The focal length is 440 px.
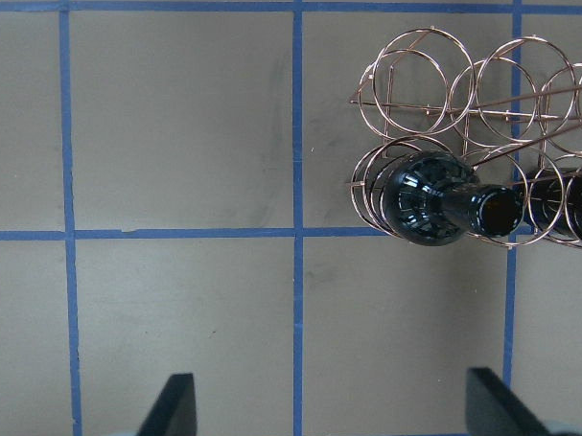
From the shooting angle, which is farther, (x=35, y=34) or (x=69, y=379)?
(x=69, y=379)

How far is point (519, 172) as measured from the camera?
484 mm

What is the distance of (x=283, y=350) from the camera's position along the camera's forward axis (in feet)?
1.62

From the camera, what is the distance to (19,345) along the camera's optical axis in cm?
48.7

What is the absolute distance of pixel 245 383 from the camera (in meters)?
0.50

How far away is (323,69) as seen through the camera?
470mm

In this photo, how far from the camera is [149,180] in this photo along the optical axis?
47.6 cm

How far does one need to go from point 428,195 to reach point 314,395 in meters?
0.30

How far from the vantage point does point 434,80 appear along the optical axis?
1.557 feet

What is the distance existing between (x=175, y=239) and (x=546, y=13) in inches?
18.47

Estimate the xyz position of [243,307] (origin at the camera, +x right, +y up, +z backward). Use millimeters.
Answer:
(-53, -98, -489)

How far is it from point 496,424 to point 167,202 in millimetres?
410

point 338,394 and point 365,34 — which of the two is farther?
point 338,394

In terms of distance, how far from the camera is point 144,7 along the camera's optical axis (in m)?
0.46

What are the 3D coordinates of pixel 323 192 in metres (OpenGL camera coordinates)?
(0.035, 0.028, -0.481)

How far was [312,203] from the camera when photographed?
481 millimetres

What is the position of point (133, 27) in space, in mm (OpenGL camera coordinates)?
(-164, 199, -463)

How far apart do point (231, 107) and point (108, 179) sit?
152 millimetres

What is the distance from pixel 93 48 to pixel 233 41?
0.15m

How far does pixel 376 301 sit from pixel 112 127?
1.117 feet
